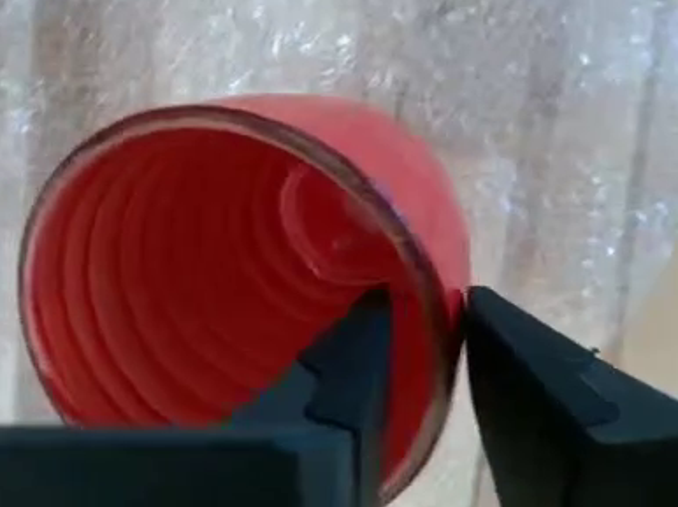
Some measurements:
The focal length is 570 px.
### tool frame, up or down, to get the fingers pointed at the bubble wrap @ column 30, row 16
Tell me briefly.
Move up.

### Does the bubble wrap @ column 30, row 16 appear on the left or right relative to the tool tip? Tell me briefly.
Left, no doubt.

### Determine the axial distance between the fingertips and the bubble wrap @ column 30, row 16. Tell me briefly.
11 cm forward.

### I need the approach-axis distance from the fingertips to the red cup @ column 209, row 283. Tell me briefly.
2 cm ahead.

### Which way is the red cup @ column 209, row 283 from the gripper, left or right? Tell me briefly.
Pretty sure it's left.

